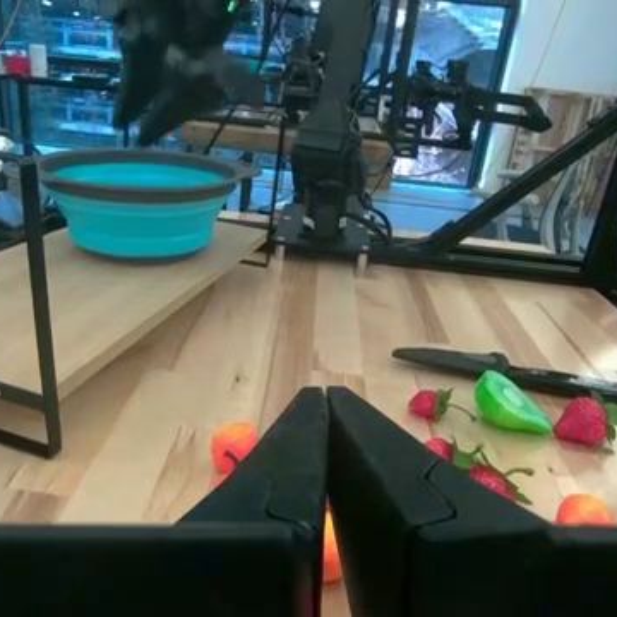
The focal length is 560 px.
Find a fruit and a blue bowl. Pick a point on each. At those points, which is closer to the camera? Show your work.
Fruit: at (511, 412), depth ≈ 40.7 cm
Blue bowl: at (143, 197), depth ≈ 47.9 cm
Compare the depths: 40.7 < 47.9
Closer to the camera: fruit
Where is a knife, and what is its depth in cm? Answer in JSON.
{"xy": [554, 383], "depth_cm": 46.9}
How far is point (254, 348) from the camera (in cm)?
50.3
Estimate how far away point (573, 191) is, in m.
2.210
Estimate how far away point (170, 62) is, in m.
0.439
